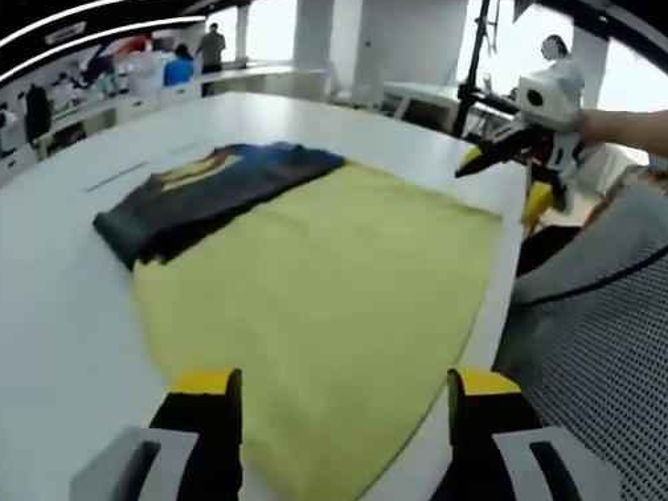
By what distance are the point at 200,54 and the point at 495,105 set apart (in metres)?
4.221

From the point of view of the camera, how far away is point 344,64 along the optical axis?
12.004 ft

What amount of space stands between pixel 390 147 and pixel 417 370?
17.12 inches

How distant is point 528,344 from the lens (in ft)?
0.536

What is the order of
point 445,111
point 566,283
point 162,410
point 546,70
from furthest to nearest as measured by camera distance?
point 445,111 > point 546,70 > point 566,283 > point 162,410

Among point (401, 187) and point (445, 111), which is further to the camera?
point (445, 111)

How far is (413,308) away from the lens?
205 millimetres

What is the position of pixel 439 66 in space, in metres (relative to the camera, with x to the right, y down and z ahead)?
(1.625, -2.886, 3.479)

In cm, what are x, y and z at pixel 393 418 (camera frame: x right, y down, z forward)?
(3.4, 9.7, 13.9)

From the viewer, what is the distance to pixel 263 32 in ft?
13.627

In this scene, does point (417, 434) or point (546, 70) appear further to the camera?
point (546, 70)

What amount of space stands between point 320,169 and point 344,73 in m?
4.308

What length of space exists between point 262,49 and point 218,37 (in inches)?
58.39

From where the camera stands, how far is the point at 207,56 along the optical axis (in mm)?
3069

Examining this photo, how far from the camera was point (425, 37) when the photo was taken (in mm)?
3312

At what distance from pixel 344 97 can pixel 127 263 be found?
3641 mm

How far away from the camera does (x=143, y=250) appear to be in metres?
0.225

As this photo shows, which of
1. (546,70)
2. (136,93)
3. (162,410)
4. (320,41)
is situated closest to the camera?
(162,410)

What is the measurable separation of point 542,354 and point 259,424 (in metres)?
0.183

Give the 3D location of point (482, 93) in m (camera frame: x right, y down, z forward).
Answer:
(0.488, -0.528, 0.733)

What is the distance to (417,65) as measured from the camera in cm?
362.8

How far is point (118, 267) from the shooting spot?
0.214 metres

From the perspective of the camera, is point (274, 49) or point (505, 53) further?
point (274, 49)
